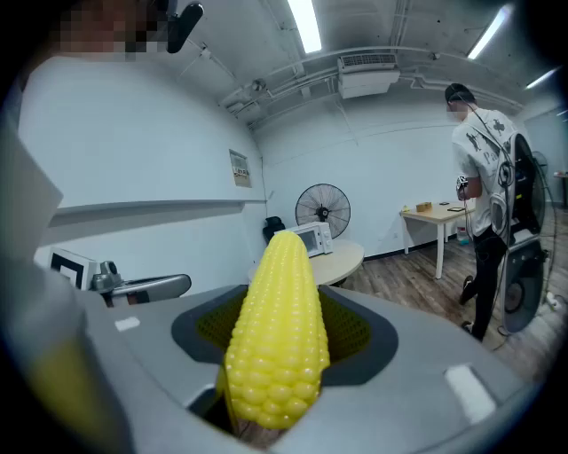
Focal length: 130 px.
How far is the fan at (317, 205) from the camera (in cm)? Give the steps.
Real span ≈ 76.7 cm
Edge pixels: (298, 198), (350, 218)
Apparent span = √((350 − 298)² + (218 − 198)²) = 56 px
Distance from the camera = focal length × real span ÷ apparent span = 130 × 76.7 ÷ 56 = 178.1 cm
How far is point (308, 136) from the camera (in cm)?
213.2
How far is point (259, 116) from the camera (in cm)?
211.6
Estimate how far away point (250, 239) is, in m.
1.910
